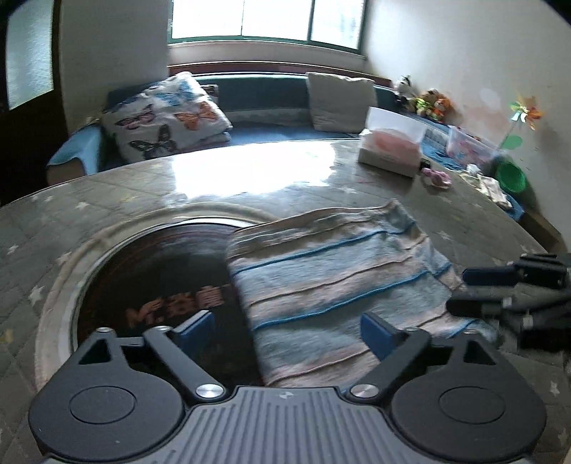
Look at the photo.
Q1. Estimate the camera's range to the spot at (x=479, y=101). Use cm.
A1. 135 cm

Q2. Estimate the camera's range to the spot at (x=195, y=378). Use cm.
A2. 7 cm

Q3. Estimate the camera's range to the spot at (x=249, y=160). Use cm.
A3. 44 cm

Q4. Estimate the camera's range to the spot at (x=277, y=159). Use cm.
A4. 45 cm

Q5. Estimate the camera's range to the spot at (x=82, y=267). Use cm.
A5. 23 cm

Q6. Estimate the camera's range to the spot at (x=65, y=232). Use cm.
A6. 26 cm

